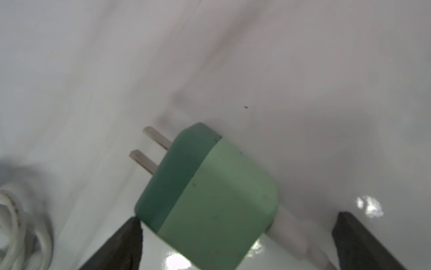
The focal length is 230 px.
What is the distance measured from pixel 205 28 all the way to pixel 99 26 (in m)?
0.059

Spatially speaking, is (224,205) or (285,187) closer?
(224,205)

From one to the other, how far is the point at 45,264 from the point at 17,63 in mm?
111

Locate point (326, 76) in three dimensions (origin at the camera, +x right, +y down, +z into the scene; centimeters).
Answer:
(4.8, -2.4, 9.2)

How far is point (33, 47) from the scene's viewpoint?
131 mm

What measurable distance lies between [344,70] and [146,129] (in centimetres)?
9.8

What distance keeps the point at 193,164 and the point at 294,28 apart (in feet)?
0.224

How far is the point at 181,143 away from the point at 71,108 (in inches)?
3.23

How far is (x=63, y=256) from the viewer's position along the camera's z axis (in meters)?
0.148

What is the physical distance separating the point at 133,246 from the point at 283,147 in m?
0.072

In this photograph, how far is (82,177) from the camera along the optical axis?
0.136 m

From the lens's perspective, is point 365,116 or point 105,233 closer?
point 365,116

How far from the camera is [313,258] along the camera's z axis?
10.5 centimetres

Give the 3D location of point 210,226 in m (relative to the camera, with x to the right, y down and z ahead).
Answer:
(-0.001, 0.030, 0.086)

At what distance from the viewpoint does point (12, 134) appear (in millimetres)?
144

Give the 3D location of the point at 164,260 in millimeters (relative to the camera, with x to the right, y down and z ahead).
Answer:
(-26, 60, 130)

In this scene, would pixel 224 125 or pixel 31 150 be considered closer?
pixel 224 125

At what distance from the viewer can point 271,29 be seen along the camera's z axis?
0.310 feet

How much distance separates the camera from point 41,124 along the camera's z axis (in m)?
0.137

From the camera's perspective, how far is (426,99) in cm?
8.3

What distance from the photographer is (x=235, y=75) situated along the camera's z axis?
0.103 m
